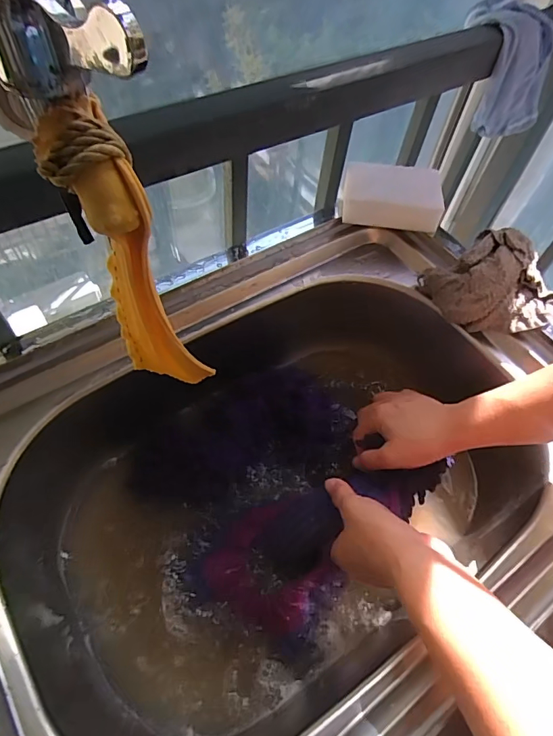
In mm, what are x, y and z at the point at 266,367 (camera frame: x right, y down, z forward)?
(-12, 0, 562)

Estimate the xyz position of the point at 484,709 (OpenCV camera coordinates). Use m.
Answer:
(0.102, 0.167, 0.223)

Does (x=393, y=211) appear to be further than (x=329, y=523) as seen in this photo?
Yes

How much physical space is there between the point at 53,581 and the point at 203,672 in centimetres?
15.3

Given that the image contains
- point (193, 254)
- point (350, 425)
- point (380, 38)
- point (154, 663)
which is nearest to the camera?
point (154, 663)

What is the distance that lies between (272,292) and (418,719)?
14.64 inches

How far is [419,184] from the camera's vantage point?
1.643 ft

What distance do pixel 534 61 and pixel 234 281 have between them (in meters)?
0.427

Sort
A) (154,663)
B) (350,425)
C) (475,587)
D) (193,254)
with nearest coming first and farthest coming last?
(475,587) < (154,663) < (350,425) < (193,254)

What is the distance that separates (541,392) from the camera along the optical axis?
34.1 centimetres

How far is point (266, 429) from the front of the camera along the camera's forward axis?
0.496m

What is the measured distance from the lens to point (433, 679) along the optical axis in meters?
0.298

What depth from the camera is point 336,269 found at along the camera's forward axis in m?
0.509

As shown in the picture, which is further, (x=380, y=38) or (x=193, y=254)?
(x=193, y=254)

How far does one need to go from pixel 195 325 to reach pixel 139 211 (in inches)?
11.20

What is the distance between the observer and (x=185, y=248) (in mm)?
1573

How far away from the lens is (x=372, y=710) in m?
0.295

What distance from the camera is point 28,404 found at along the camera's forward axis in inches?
15.41

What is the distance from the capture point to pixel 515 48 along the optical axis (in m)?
0.505

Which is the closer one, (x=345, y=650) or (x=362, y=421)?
(x=345, y=650)

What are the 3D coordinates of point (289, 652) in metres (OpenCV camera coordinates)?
(0.011, 0.248, 0.397)

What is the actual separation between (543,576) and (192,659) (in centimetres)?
29.3

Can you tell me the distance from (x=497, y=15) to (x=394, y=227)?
27.3 cm
